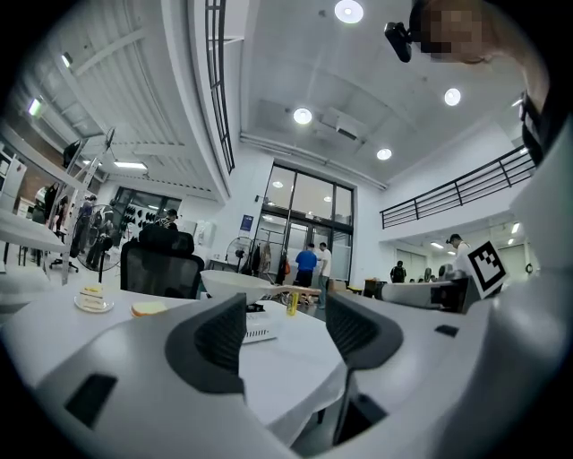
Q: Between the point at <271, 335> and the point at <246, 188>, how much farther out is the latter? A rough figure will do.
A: 3.5 m
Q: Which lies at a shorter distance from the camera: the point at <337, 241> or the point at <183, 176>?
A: the point at <183, 176>
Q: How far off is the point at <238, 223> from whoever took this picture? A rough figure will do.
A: 3.6 m
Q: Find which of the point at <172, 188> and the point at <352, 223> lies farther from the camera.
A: the point at <352, 223>
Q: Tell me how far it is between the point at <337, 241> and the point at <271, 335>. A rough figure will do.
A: 4.6 m
